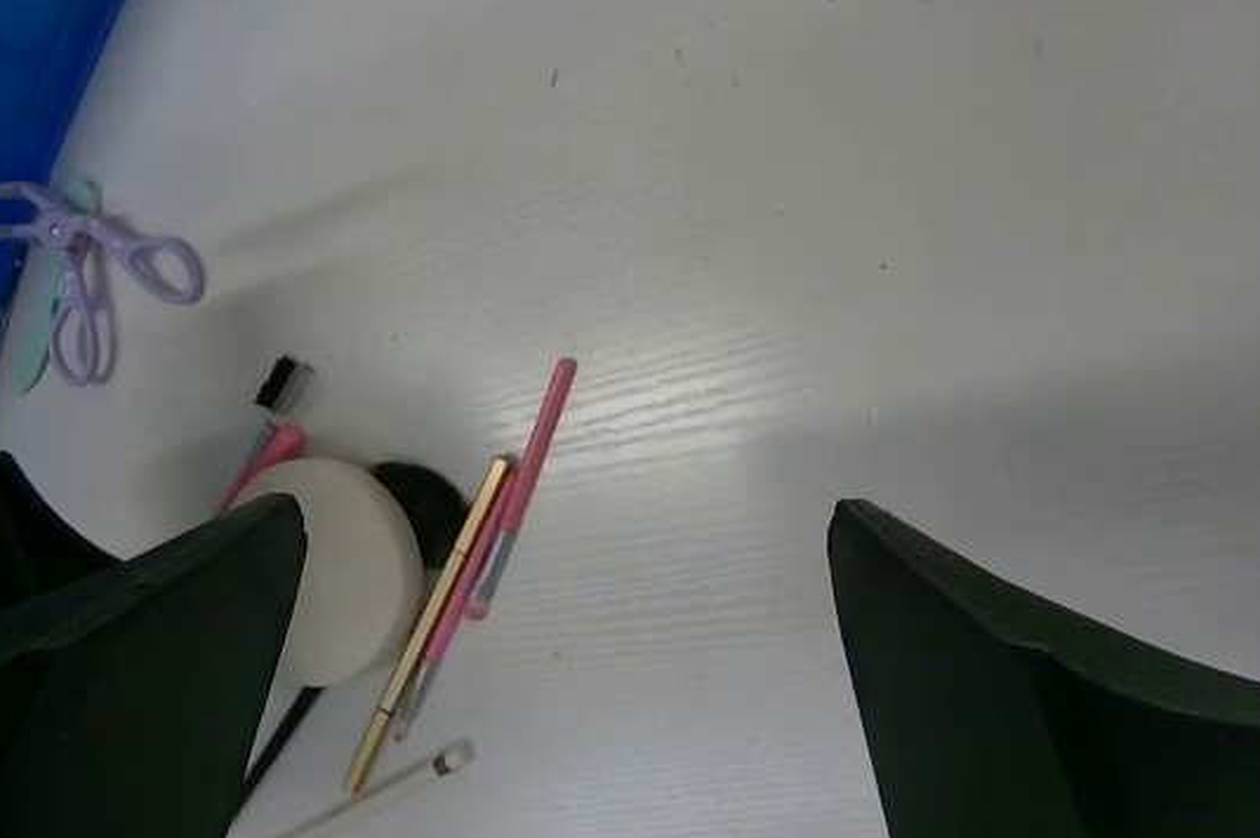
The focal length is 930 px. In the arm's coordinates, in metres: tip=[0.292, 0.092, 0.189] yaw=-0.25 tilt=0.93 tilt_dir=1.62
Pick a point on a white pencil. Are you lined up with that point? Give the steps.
White pencil: pixel (361, 806)
Where the gripper would land if it went straight down: (779, 458)
Gap right in the image ~ -0.168 m
Gap up in the image ~ -0.145 m
Image right, in the arm's axes = (cos(yaw), sin(yaw)) = (cos(-0.25), sin(-0.25)) = (0.969, -0.247)
Image up, in the arm's axes = (-sin(yaw), cos(yaw)) = (0.247, 0.969)
Move = gap right * image right + gap up * image up = -0.168 * (0.969, -0.247) + (-0.145) * (0.247, 0.969) = (-0.199, -0.099) m
New position = tip + move = (0.292, 0.092) + (-0.199, -0.099) = (0.093, -0.007) m
Distance to move = sqrt((-0.199)**2 + (-0.099)**2) = 0.222 m
Lined up (within 0.02 m)? 0.222 >= 0.02, so no
